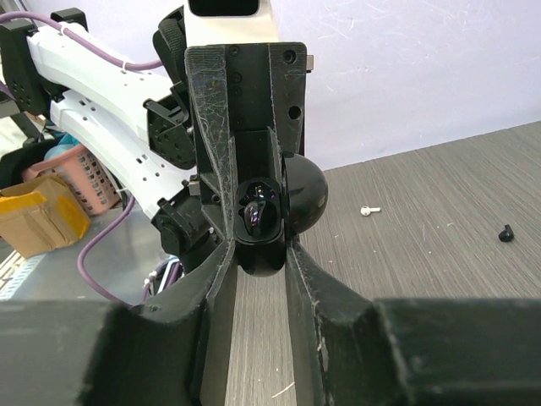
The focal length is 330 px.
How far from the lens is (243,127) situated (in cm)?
19.7

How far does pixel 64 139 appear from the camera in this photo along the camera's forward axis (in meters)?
0.76

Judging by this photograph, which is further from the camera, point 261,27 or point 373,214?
point 373,214

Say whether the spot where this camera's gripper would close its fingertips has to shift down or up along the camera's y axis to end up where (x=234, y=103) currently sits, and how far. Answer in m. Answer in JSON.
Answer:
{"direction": "up", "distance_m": 0.078}

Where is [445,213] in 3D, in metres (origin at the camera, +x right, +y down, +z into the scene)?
(0.276, 0.010, 0.506)

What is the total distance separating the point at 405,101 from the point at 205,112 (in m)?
0.62

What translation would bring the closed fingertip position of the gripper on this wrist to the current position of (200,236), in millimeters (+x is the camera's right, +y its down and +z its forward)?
(-91, 24, 324)

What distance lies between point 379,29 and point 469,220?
38.2 cm

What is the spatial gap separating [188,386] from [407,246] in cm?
46.2

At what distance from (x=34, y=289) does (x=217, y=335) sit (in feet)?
2.35

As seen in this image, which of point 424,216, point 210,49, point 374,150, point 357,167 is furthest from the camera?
point 374,150

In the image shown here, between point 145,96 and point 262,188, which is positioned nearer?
point 262,188

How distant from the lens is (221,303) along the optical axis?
94mm

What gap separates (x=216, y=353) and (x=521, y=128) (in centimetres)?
77.2

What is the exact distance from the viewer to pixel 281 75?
0.607 feet

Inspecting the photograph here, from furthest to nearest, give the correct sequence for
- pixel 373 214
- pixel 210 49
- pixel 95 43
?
pixel 373 214 → pixel 95 43 → pixel 210 49

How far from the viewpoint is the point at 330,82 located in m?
0.67

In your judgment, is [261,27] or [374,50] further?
[374,50]

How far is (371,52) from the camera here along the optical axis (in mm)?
631

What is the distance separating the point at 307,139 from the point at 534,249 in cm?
45.2

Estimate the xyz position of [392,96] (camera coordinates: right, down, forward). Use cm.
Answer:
(25.9, -22.7, 67.6)

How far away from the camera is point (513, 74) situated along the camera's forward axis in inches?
25.48

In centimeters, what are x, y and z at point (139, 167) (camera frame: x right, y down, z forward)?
(-16.8, -5.2, 44.1)

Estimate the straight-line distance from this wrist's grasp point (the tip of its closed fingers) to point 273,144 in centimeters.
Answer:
6.1

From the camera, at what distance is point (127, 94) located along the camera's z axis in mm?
344

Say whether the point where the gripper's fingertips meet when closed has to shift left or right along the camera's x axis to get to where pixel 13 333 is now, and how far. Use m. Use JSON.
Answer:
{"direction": "left", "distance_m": 0.022}

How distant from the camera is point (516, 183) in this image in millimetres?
515
